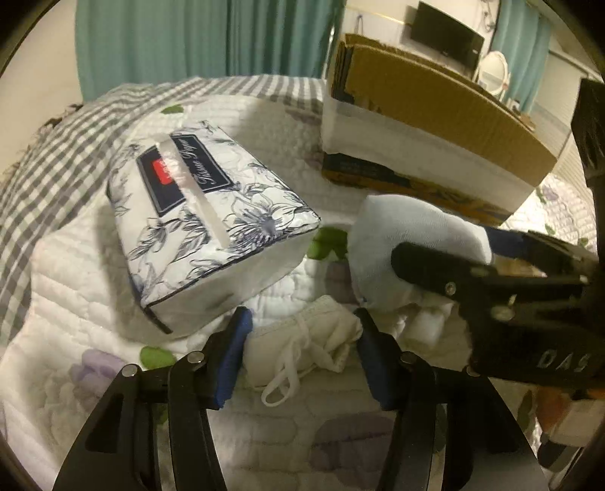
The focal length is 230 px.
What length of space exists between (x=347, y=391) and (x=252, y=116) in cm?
26.6

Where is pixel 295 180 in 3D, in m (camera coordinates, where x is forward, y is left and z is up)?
(0.185, 0.004, 0.061)

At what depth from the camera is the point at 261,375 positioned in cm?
9.6

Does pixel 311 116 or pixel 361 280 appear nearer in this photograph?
pixel 361 280

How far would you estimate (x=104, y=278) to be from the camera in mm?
105

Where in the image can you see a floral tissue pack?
[208,223]

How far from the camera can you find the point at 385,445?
84 mm

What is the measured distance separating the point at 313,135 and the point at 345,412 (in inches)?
9.47

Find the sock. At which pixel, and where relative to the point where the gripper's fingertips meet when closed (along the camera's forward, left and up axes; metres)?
(397, 242), offset (-0.017, -0.050, 0.041)

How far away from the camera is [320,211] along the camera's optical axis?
172 millimetres

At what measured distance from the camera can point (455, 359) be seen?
0.368 ft

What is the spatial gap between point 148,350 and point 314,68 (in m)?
2.18

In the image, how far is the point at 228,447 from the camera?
0.260 ft

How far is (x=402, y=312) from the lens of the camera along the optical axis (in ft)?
0.43

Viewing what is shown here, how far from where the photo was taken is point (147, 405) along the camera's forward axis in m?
0.06

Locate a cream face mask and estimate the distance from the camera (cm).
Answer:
(303, 346), 9.8 cm

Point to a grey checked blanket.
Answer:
(57, 159)

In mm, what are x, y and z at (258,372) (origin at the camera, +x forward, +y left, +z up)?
(96, 19, -54)

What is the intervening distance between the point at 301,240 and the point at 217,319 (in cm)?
6.1

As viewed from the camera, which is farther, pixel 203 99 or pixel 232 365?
pixel 203 99

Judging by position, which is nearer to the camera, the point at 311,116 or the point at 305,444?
the point at 305,444
